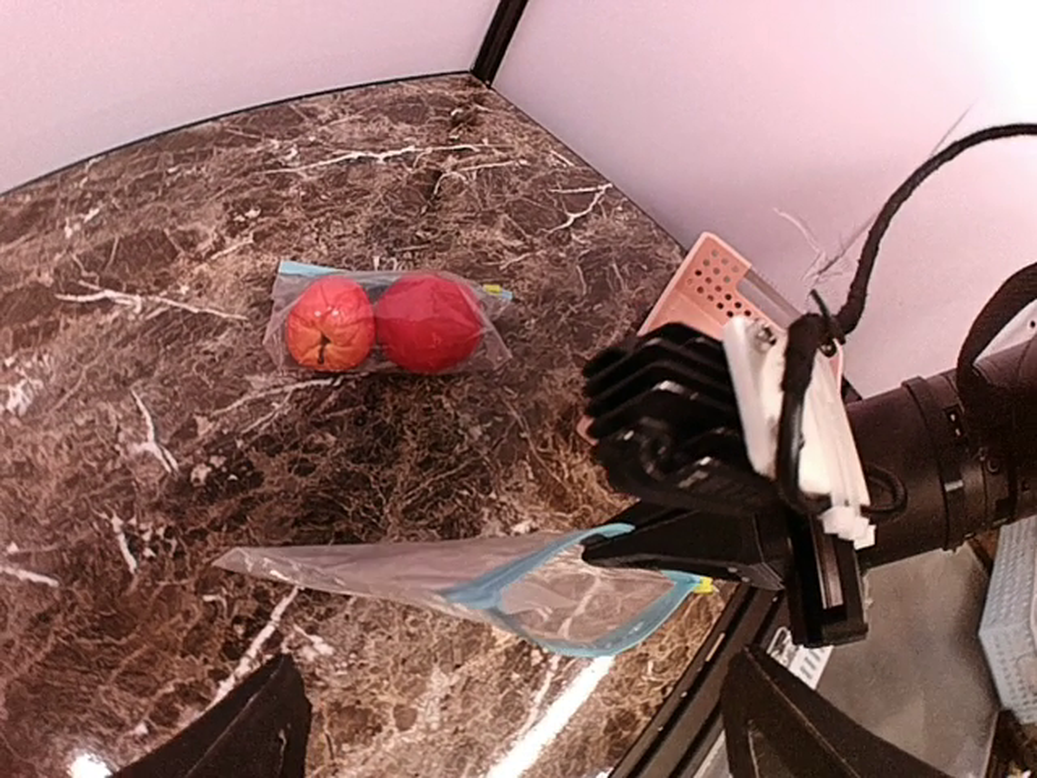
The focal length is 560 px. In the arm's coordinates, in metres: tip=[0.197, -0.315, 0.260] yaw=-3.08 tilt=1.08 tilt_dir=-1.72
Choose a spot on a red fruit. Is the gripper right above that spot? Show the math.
Red fruit: at (329, 328)
Spot straight below the gripper: (361, 715)
Gap right in the picture ≈ -0.056 m
Gap up in the picture ≈ 0.231 m
Picture right, in the arm's axes = (cos(yaw), sin(yaw)) = (cos(-3.08), sin(-3.08)) = (-0.998, -0.062)
Picture up, in the arm's axes = (-sin(yaw), cos(yaw)) = (0.062, -0.998)
Move = gap right × picture right + gap up × picture up = -0.056 × (-0.998, -0.062) + 0.231 × (0.062, -0.998) = (0.070, -0.227) m
New position = tip + move = (0.197, -0.315) + (0.070, -0.227) = (0.267, -0.542) m
Length of the move = √(0.070² + (-0.227)²) = 0.238 m
Lined up (within 0.02 m)? 0.238 ≥ 0.02, so no
